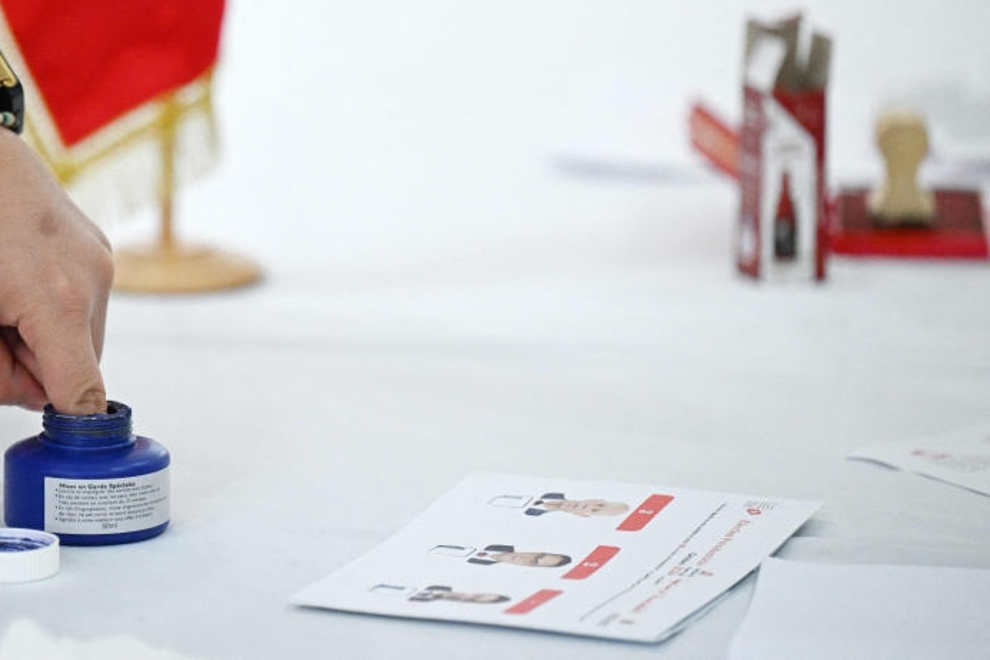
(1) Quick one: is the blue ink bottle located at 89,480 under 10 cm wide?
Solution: Yep.
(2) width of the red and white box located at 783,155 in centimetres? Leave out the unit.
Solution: 4.3
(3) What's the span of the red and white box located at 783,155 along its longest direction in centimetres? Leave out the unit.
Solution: 13.5
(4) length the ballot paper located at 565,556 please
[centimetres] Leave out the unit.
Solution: 17.5
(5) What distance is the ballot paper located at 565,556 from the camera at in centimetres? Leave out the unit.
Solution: 76.9
